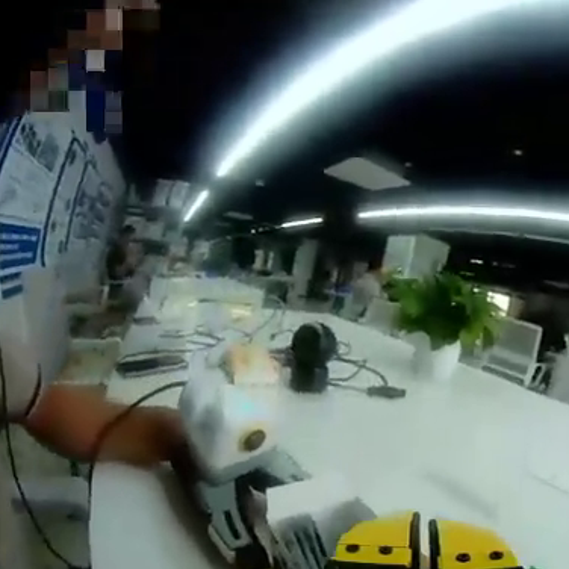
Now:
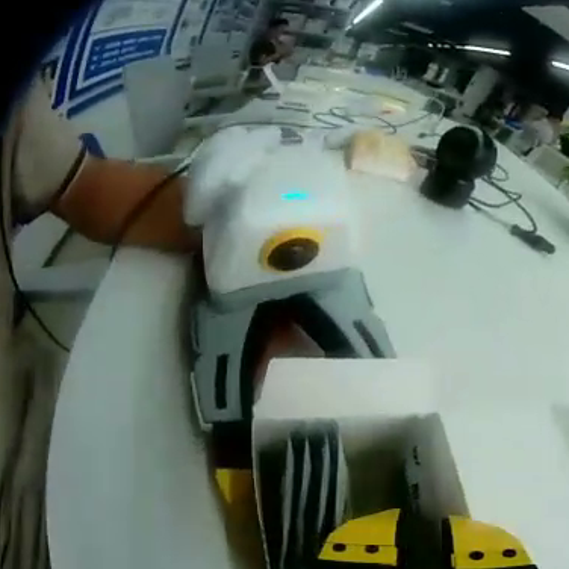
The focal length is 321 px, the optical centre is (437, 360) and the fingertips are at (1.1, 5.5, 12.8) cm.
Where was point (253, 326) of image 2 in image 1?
[236, 492]
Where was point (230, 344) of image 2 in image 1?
[228, 503]
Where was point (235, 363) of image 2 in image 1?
[235, 514]
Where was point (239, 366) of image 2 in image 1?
[239, 515]
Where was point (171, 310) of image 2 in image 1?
[161, 503]
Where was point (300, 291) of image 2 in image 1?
[256, 466]
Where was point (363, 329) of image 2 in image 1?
[300, 478]
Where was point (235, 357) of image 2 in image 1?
[234, 510]
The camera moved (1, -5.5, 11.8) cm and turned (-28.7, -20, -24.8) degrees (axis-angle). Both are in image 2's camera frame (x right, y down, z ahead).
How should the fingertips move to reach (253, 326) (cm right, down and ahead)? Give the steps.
Match in image 1: (236, 492)
Lens distortion: too large to triangulate
Depth ≈ 14.5 cm
Right of the camera ≈ -9.4 cm
Down from the camera ≈ -1.8 cm
Offset = (right, down, depth) − fingertips = (-9.4, -1.8, 14.5) − (1.1, 5.5, 12.8) = (-10.5, -7.3, 1.7) cm
Is that point where the fingertips would close? no
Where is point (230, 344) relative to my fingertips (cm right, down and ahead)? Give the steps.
Match in image 1: (228, 503)
Lens distortion: too large to triangulate
Depth ≈ 13.5 cm
Right of the camera ≈ -10.2 cm
Down from the camera ≈ -0.8 cm
Offset = (right, down, depth) − fingertips = (-10.2, -0.8, 13.5) − (1.1, 5.5, 12.8) = (-11.3, -6.3, 0.7) cm
Is that point where the fingertips would close? no
